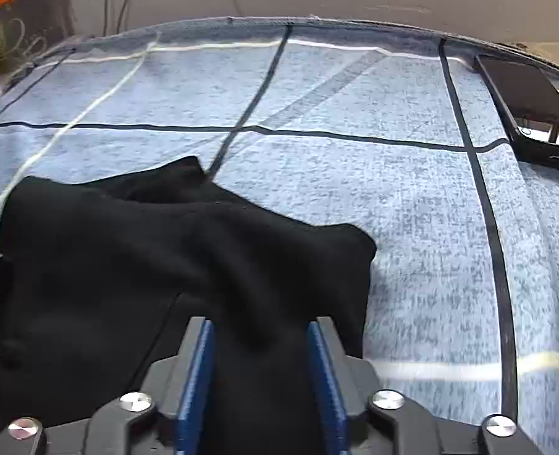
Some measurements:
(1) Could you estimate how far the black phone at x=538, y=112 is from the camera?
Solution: 24 centimeters
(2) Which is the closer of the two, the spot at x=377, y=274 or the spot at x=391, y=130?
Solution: the spot at x=377, y=274
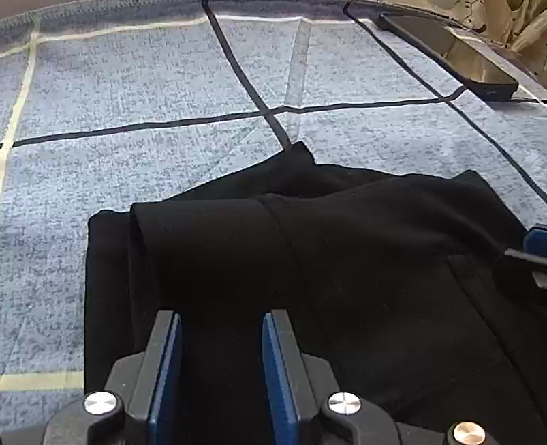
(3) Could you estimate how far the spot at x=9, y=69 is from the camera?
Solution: 28 centimeters
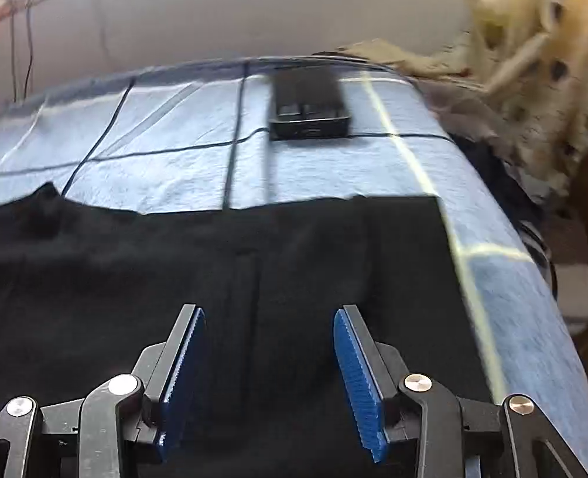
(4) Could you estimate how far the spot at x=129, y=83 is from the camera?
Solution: 43 centimeters
